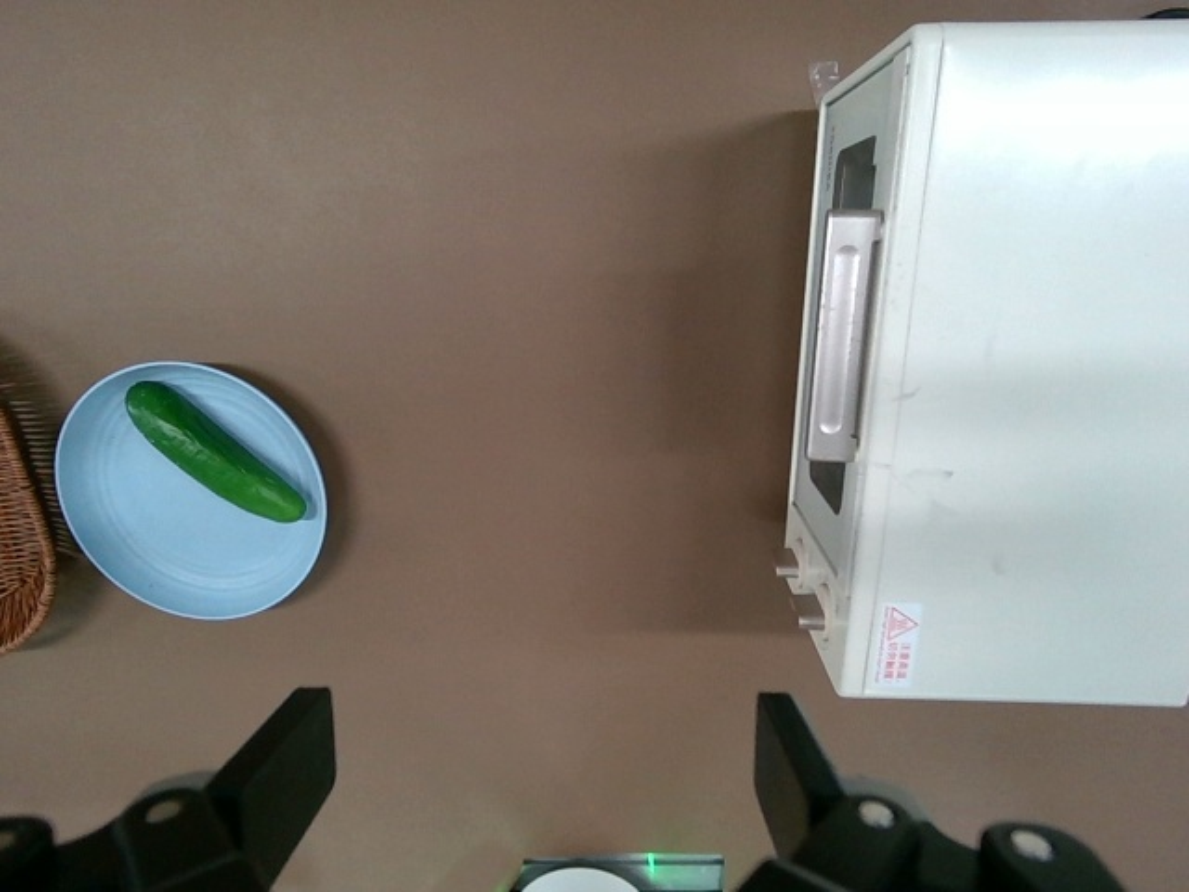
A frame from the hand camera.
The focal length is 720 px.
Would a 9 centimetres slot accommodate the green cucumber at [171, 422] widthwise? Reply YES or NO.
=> YES
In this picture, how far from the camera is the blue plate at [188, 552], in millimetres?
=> 622 millimetres
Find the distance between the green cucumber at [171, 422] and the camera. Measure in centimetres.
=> 55.7 centimetres
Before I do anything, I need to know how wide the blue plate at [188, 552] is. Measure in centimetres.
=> 22.6 centimetres
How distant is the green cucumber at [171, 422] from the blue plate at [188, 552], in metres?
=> 0.132 metres
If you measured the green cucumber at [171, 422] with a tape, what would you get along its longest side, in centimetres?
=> 16.0 centimetres
